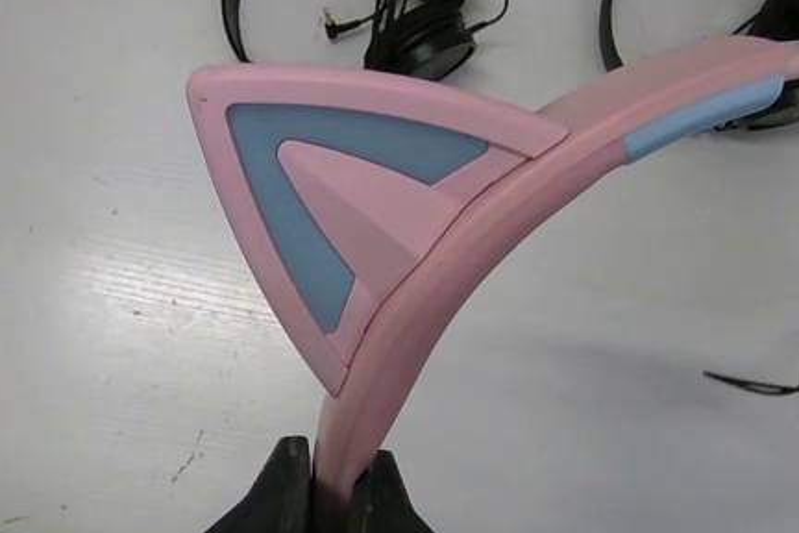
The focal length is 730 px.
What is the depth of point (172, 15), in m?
0.49
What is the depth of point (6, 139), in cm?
48.3
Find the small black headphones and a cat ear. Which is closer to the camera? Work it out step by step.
Small black headphones: at (426, 41), depth ≈ 43.2 cm
Cat ear: at (343, 171), depth ≈ 10.8 cm
Comparison: 10.8 < 43.2
Closer: cat ear
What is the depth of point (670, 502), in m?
0.50
